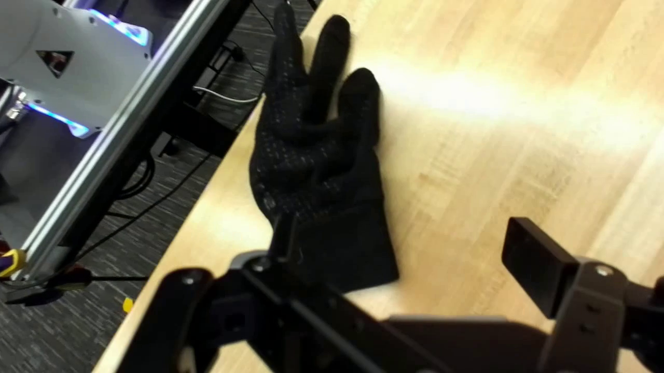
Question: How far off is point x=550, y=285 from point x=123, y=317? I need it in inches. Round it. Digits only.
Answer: 74

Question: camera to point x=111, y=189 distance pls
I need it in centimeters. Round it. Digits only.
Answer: 53

